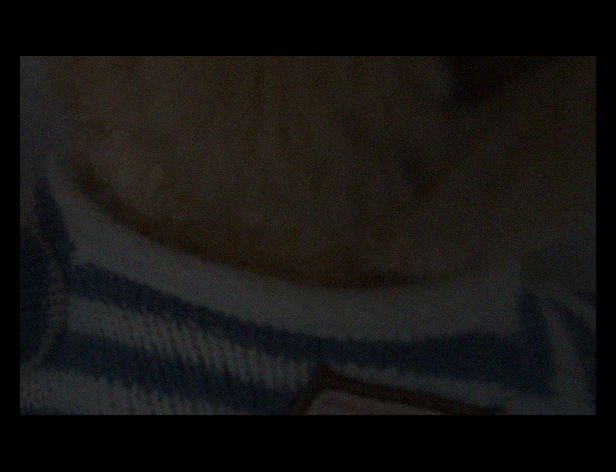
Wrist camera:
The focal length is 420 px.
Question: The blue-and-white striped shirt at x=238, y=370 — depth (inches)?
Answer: 3.2 inches

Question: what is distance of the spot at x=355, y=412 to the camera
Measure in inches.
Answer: 3.5 inches

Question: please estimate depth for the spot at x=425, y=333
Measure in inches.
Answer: 3.4 inches

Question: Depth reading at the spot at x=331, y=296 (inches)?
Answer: 3.2 inches

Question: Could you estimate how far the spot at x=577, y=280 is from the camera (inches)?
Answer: 6.2 inches

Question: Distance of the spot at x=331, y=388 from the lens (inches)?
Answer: 3.4 inches

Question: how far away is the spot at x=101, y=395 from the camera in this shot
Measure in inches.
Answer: 2.9 inches

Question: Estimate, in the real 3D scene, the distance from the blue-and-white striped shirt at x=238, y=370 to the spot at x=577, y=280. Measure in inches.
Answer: 4.6 inches

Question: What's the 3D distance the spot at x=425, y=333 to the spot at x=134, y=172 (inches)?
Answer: 2.3 inches

